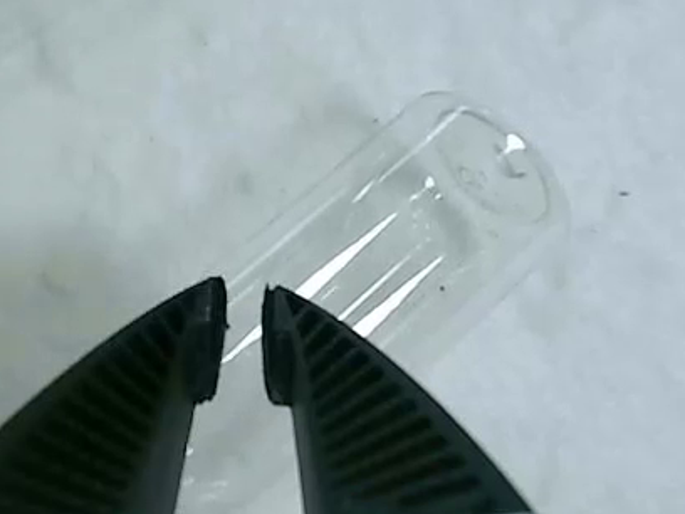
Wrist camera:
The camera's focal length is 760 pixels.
Camera-wise, the spot at pixel (130, 335) or the spot at pixel (529, 96), which is closer?
The spot at pixel (130, 335).
distance camera the spot at pixel (586, 341)
About 7.4 inches.
Estimate the camera's range to the spot at pixel (59, 121).
About 6.6 inches.
What depth does the camera see the spot at pixel (86, 451) at?
About 3.7 inches.
what depth is the spot at pixel (321, 121) at
About 7.1 inches.
If I'm looking through this camera, how far away is the spot at pixel (235, 267)?
About 6.8 inches.
Distance between the spot at pixel (321, 121) and the spot at pixel (586, 341) please
About 3.2 inches.
